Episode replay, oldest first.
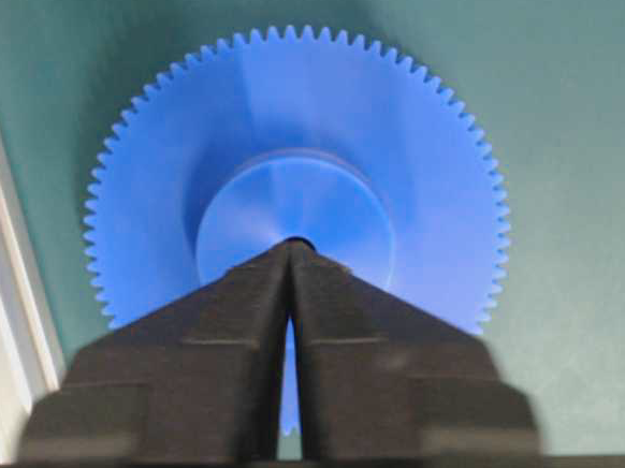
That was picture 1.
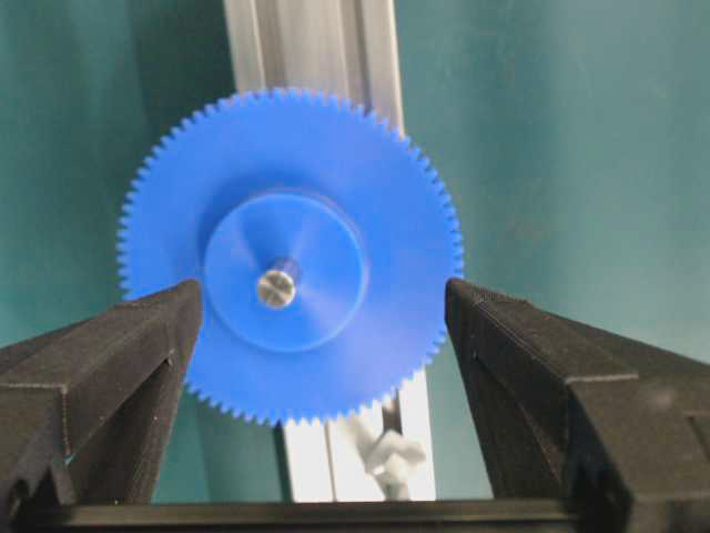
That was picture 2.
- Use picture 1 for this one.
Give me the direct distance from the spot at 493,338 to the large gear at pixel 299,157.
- 9.2 centimeters
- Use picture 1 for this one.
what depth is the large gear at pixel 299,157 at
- 19.0 centimeters
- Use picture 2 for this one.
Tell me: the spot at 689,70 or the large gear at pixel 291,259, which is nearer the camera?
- the large gear at pixel 291,259
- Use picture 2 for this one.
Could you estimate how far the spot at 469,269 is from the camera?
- 30.1 centimeters
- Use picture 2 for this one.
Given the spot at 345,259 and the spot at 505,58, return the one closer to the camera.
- the spot at 345,259
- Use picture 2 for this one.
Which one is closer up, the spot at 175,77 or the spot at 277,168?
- the spot at 277,168
